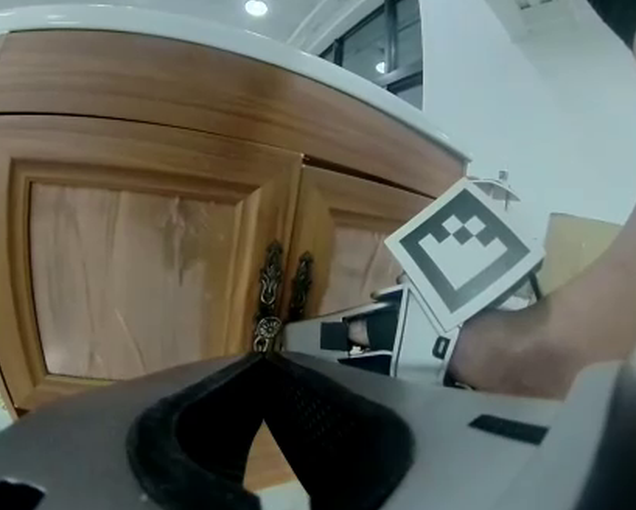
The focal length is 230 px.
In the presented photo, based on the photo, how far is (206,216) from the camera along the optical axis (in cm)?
16.8

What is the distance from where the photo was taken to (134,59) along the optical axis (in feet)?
0.33

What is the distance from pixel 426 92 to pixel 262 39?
10.502ft

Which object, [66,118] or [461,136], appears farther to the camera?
[461,136]

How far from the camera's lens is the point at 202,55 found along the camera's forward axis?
12.7 cm

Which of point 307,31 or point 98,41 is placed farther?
point 307,31

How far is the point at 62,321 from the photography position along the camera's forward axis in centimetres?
12.3

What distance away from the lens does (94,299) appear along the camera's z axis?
135 mm

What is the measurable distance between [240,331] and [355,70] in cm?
530.2

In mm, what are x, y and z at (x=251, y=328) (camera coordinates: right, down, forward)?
(-59, 69, 206)

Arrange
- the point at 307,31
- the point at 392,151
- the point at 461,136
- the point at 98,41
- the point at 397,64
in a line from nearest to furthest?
the point at 98,41, the point at 392,151, the point at 461,136, the point at 397,64, the point at 307,31

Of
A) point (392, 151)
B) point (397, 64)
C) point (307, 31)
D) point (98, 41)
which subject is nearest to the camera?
point (98, 41)

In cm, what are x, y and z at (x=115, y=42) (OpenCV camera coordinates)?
(-13.9, -15.7, 8.8)

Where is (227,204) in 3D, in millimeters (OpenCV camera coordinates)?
(-71, -40, 174)

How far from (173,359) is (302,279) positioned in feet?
0.47

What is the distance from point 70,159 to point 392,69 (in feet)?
14.64

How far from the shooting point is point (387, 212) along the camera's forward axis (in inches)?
10.63

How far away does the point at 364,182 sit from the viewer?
240 millimetres

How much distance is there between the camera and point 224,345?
20.3cm

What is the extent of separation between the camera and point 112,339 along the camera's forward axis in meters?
0.15

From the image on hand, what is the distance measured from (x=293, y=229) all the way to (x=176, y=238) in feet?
0.33

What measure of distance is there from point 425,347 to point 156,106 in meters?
0.23

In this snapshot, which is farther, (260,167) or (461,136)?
(461,136)
